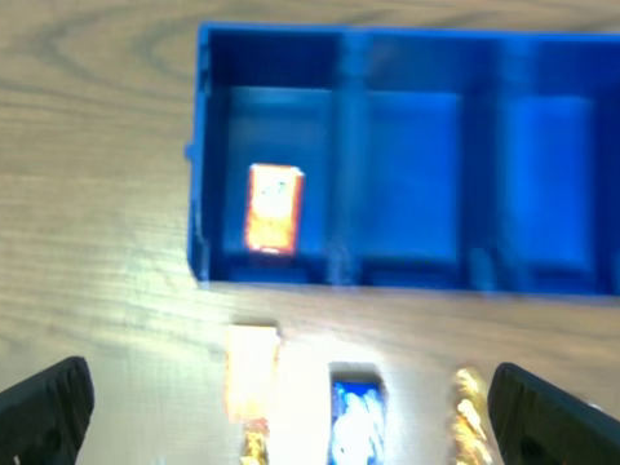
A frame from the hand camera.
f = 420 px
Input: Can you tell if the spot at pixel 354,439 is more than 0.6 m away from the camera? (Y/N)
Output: N.
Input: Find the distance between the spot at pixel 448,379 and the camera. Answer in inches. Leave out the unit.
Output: 12.9
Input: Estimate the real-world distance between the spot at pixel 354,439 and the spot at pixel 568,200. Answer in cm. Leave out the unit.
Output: 24.1
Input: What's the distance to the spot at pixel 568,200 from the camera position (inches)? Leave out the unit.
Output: 13.1
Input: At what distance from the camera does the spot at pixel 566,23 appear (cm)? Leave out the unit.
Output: 35.3
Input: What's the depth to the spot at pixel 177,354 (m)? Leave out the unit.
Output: 0.319
